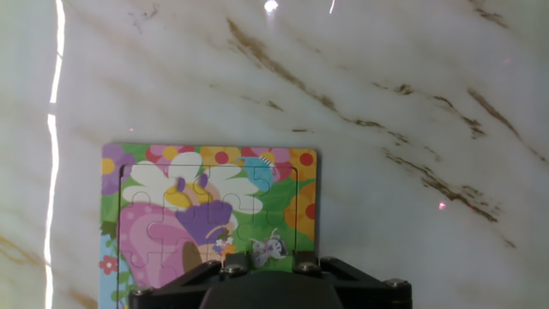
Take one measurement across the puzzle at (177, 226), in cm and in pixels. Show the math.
Actual size ≈ 14.7 cm
Opposite edges: (101, 225), (314, 230)
Size in pixels = √((314 − 101)² + (230 − 225)²) = 213 px
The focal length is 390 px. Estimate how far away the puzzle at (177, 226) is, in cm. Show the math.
Depth = focal length × actual size ÷ size in pixels = 390 × 14.7 ÷ 213 = 26.9 cm
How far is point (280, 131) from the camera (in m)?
0.270
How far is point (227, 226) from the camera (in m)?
0.266
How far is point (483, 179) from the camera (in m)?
0.268
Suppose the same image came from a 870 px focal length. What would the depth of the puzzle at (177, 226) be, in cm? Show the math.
Depth = focal length × actual size ÷ size in pixels = 870 × 14.7 ÷ 213 = 60.0 cm
